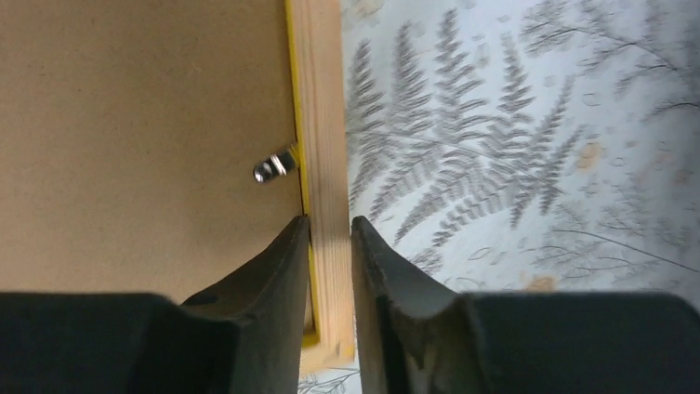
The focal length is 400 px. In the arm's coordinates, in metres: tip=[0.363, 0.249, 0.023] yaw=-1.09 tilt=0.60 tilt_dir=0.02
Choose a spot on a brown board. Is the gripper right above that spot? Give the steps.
Brown board: at (112, 82)
Where the gripper would land: (324, 217)
Offset right in the image ≈ -0.067 m
Offset up in the image ≈ 0.053 m
Image right, in the arm's axes = (cos(yaw), sin(yaw)) = (cos(-1.09), sin(-1.09)) = (0.462, -0.887)
Image up, in the arm's axes = (-sin(yaw), cos(yaw)) = (0.887, 0.462)
Move = offset right × image right + offset up × image up = -0.067 × (0.462, -0.887) + 0.053 × (0.887, 0.462) = (0.016, 0.084) m
Goal = tip + move = (0.363, 0.249) + (0.016, 0.084) = (0.379, 0.333) m
Distance to move = √(0.016² + 0.084²) = 0.086 m
Lined up (within 0.02 m)? 0.086 ≥ 0.02, so no
